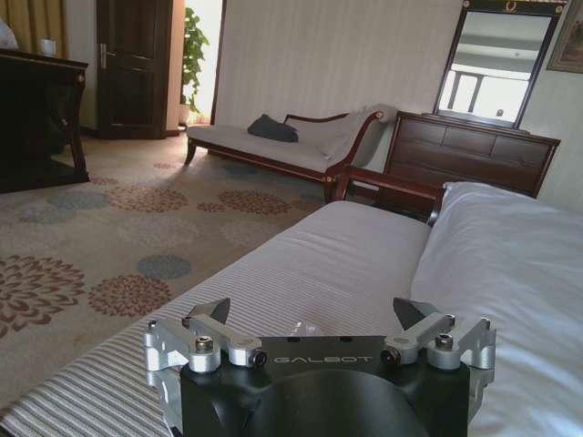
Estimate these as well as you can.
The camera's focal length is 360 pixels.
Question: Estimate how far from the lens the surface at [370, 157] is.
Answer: 3.268 m

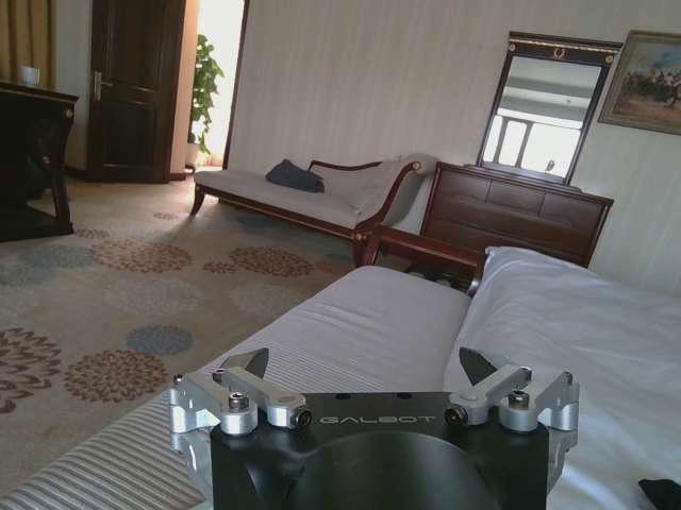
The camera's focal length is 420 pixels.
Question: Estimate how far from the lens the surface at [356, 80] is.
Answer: 3.416 m

